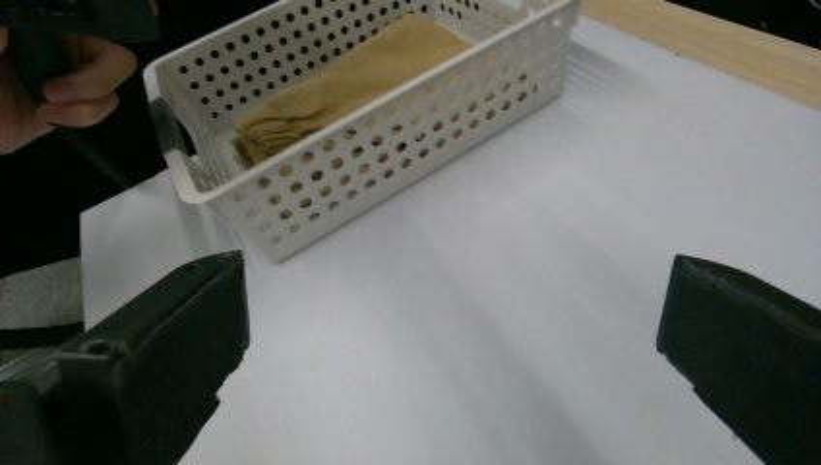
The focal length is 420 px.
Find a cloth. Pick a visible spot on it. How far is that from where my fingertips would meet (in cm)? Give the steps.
Where the fingertips would meet: pixel (443, 257), depth ~ 11.2 cm
Cloth: pixel (415, 43), depth ~ 40.3 cm
Ahead = object depth - fingertip depth = 40.3 - 11.2 = 29.1 cm
Right of the fingertips ~ -0.4 cm
Down from the fingertips ~ -18.7 cm
Distance = sqrt(ahead**2 + right**2 + down**2) = sqrt(29.1**2 + (-0.4)**2 + (-18.7)**2) = 34.6 cm
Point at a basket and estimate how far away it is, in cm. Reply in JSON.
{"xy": [289, 198], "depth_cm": 26.5}
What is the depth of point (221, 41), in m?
0.364
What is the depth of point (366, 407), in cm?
22.8
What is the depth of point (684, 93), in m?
0.316
